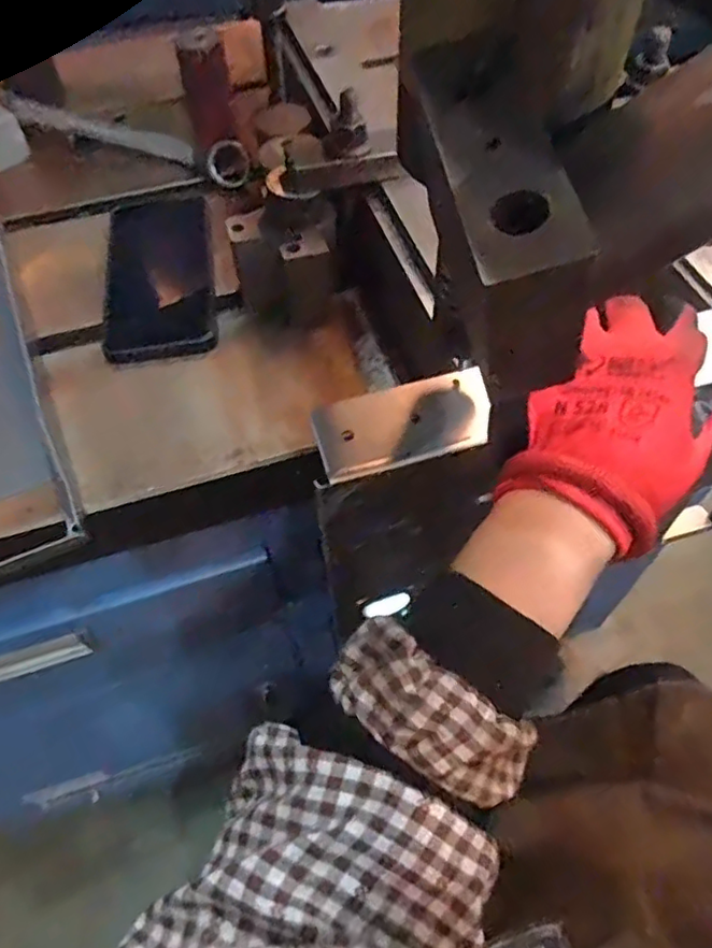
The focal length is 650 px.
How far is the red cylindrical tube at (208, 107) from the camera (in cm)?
55.0
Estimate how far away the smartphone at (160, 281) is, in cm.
50.1
